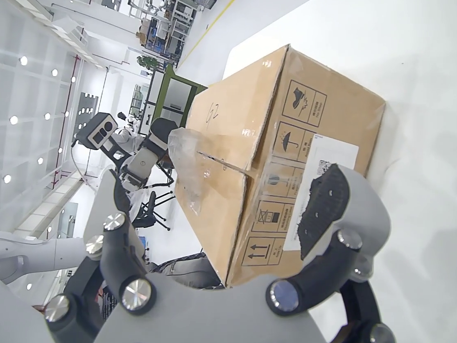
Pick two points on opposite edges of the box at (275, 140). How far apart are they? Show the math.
Physical span ≈ 24.8 cm
Edges: (203, 248), (326, 67)
Apparent span = √((326 − 203)² + (248 − 67)²) = 219 px
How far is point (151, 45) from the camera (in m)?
4.862
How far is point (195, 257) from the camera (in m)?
1.133
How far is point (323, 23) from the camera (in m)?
0.336
